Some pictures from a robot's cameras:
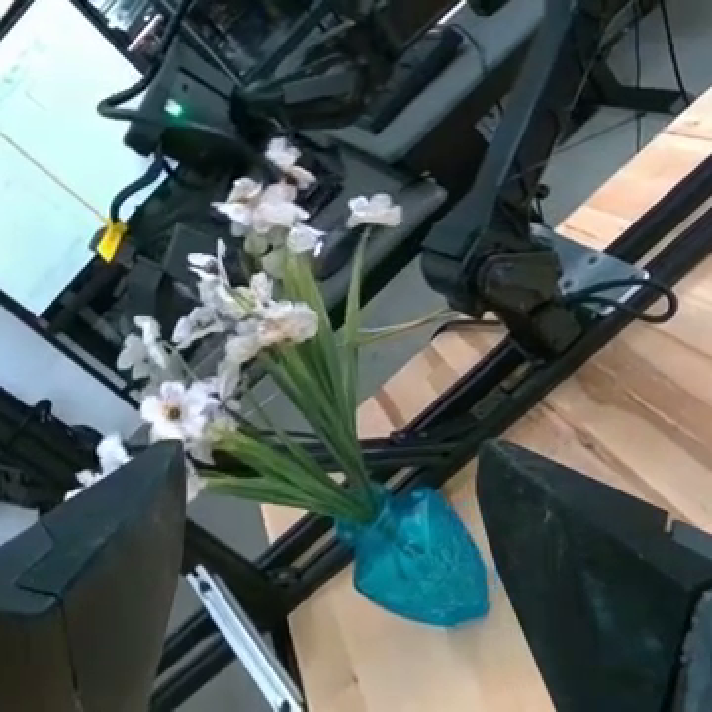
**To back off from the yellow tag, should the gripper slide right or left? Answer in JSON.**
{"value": "right"}

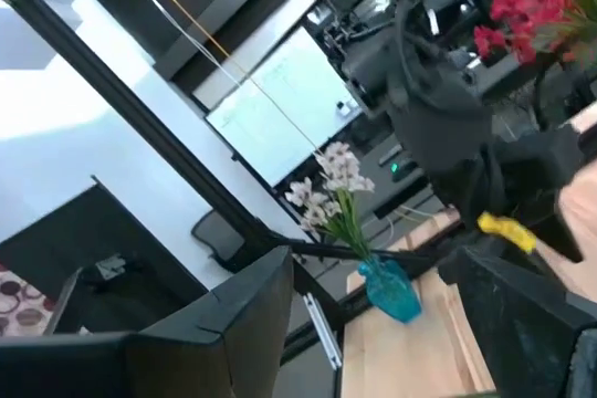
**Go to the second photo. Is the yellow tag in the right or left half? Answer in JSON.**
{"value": "right"}

